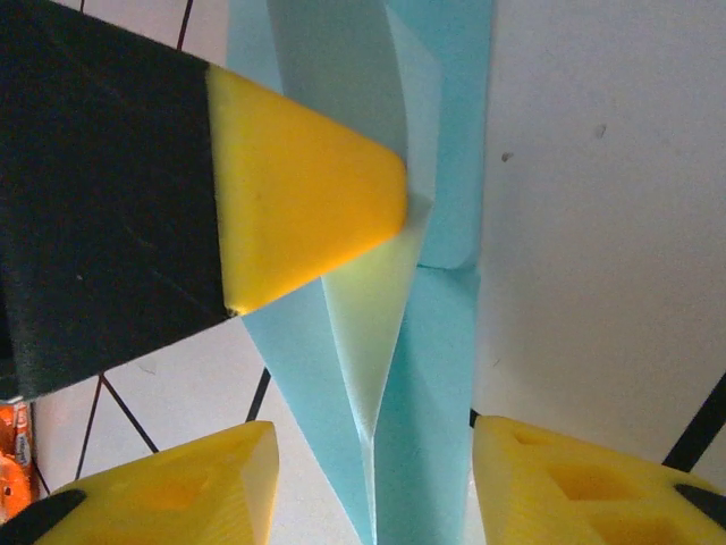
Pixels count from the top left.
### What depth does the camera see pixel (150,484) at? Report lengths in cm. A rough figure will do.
7

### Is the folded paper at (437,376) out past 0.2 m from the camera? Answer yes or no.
No.

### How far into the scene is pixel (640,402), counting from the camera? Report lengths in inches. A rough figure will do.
3

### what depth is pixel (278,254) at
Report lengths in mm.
66

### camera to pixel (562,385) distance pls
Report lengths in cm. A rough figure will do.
9

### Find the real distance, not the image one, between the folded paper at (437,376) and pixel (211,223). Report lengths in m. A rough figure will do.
0.07

